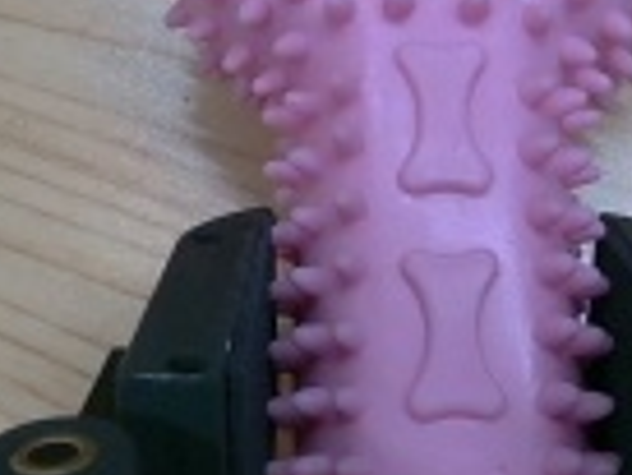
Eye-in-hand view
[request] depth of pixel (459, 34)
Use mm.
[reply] The depth of pixel (459, 34) is 83 mm.
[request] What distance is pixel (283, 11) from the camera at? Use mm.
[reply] From the viewpoint of this photo, pixel (283, 11) is 86 mm away.
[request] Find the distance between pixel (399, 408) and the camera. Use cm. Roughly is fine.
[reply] In camera coordinates, pixel (399, 408) has a depth of 7 cm.
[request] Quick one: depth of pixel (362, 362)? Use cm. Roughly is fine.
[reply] Seen from the camera, pixel (362, 362) lies at a depth of 8 cm.
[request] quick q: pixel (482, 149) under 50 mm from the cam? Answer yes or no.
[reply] No
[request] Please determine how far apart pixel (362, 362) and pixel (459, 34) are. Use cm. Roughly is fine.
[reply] Between pixel (362, 362) and pixel (459, 34), the distance is 3 cm.
